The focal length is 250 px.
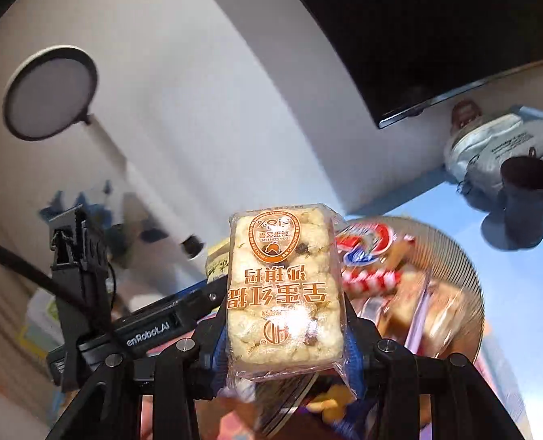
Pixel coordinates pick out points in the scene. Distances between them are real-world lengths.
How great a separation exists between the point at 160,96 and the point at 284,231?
37.3cm

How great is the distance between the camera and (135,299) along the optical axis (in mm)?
472

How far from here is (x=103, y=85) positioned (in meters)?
0.323

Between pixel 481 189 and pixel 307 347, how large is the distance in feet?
1.135

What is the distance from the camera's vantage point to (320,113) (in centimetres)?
36.6

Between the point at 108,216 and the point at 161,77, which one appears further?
the point at 108,216

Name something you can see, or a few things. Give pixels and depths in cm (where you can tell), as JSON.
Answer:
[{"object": "dark cup", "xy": [525, 199]}, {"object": "grey pouch", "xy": [503, 146]}, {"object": "ribbed plate", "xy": [463, 271], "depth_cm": 16.3}]

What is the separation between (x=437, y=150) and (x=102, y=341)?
1.748 feet

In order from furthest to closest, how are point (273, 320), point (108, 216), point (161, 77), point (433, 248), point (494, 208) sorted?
point (108, 216)
point (161, 77)
point (494, 208)
point (433, 248)
point (273, 320)

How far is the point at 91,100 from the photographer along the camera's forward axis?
271 mm

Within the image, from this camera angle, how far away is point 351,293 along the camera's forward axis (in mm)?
197

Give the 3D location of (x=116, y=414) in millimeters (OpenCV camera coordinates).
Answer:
(-43, 51, 41)

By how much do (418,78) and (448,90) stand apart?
5.0 cm

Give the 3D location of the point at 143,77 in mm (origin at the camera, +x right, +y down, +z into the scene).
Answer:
(-218, -242, 327)

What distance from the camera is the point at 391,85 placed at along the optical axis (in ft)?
0.821

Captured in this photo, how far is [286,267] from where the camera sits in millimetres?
101

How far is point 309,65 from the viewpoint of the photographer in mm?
326

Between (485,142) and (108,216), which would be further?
(108,216)
